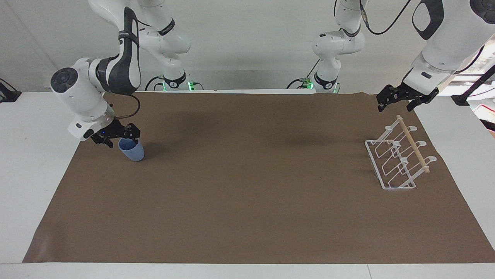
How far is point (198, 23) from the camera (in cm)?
156.4
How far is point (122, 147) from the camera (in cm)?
94.1
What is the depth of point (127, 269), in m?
0.764
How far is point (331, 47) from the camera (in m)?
1.109
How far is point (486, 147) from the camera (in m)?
1.090
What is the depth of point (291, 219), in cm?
87.0
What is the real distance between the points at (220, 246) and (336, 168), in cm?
55.0
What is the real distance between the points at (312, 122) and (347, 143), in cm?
18.7
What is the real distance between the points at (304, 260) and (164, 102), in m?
0.934
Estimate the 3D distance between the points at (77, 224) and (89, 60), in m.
0.574
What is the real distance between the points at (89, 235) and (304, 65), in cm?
171.2
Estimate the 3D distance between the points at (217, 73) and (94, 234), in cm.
142.3
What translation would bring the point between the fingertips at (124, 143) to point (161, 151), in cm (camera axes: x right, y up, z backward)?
8.5, -3.7, -13.8
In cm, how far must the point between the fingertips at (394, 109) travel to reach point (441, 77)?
20.7
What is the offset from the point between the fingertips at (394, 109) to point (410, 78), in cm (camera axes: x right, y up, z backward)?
-7.7, 4.8, 18.7
